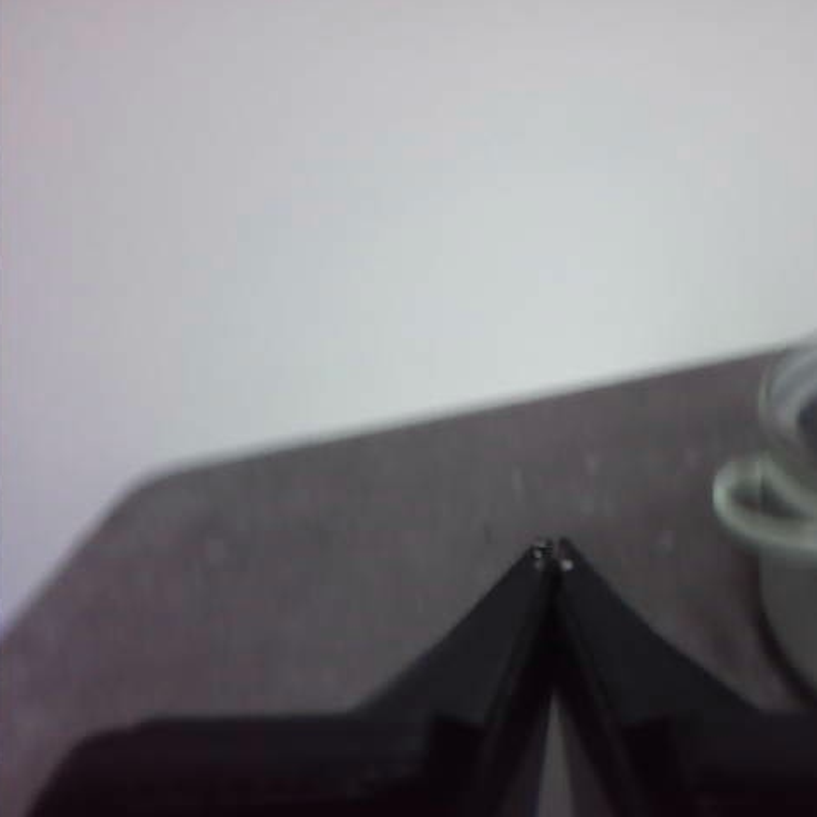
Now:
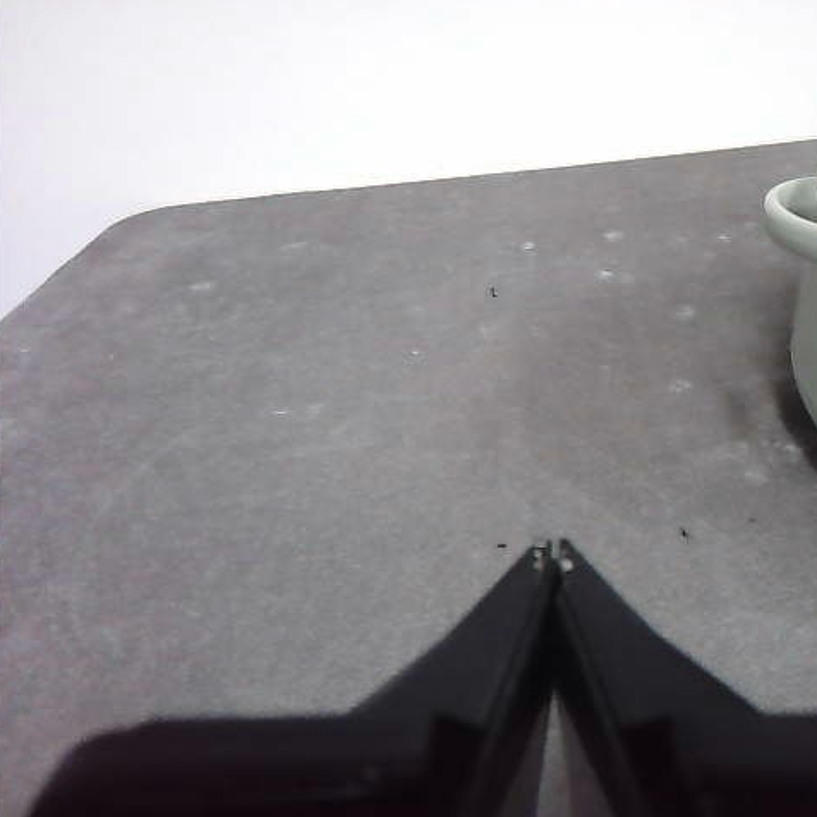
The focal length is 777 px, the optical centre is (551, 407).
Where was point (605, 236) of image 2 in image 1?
[586, 466]
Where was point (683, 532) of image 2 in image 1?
hidden
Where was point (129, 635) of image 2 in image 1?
out of view
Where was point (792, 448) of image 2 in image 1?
[775, 682]
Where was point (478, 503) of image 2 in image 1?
hidden
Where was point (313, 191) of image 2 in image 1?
[314, 439]
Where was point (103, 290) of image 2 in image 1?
[123, 563]
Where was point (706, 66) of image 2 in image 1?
[659, 300]
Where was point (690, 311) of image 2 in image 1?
[670, 541]
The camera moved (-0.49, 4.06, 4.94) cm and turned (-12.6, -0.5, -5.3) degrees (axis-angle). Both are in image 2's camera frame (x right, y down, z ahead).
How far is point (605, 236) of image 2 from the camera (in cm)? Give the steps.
Match in image 1: (586, 466)
Lens distortion: small
With the camera's turn undone = (586, 466) rotated by (12.6, 0.5, 5.3) degrees = (595, 298)
Parallax in y = 298 − 236 = 62 px
Pixels from centre = 298 − 407 = -109 px
Depth = (focal length × move down − pixels from centre × move ahead) ÷ parallax = (777 × 4.06 − (-109) × 4.94) ÷ 62 = (3154.62 − (-538.46)) ÷ 62 = 3693.08 ÷ 62 = 59.6 cm
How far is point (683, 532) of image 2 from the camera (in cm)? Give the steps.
Match in image 1: hidden, so can't triangulate
Depth by eye ≈ 31.2 cm
